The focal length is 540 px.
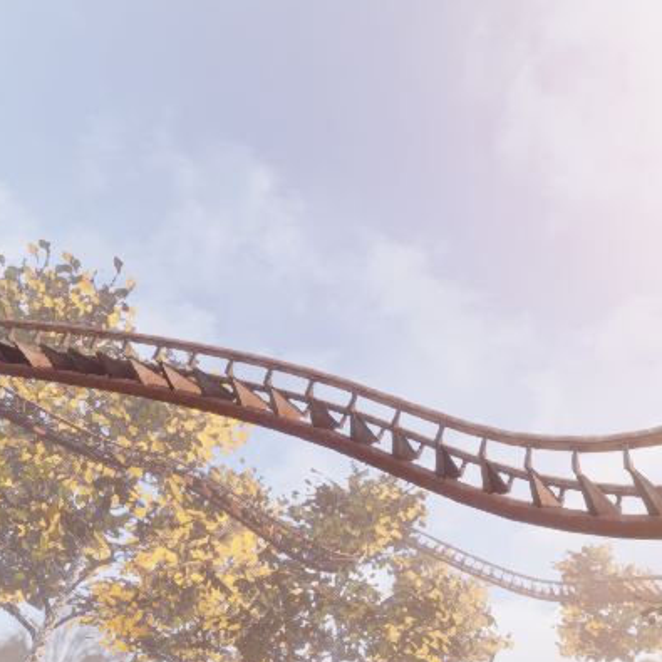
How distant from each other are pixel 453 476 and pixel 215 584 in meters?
35.1

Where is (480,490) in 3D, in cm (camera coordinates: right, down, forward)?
(264, 279, 933)

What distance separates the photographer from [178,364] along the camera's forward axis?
55.6m

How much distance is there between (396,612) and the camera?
3331cm

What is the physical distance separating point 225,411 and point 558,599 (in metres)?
43.9

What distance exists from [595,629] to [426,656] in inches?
593

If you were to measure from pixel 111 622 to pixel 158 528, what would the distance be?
6.37m

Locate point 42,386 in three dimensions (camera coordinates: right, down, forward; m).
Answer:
(-23.22, 4.49, 45.63)

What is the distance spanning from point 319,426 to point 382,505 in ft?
94.8

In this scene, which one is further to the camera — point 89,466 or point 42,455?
point 89,466

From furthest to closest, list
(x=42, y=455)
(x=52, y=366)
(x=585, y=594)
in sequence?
(x=585, y=594) > (x=42, y=455) > (x=52, y=366)

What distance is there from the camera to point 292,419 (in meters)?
11.2

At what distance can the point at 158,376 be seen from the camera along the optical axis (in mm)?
13186

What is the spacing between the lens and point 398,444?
32.2 ft

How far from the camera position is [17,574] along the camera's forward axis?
40.0 meters

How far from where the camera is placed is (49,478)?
1448 inches

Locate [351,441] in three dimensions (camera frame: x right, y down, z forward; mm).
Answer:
(434, 2163, 10555)

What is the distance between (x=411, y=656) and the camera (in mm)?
33264

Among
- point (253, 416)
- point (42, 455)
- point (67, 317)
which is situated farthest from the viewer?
point (67, 317)

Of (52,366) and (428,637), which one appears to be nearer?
(52,366)

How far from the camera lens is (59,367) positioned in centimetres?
1391

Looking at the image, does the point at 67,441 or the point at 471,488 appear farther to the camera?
the point at 67,441

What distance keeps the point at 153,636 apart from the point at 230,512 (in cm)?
1332
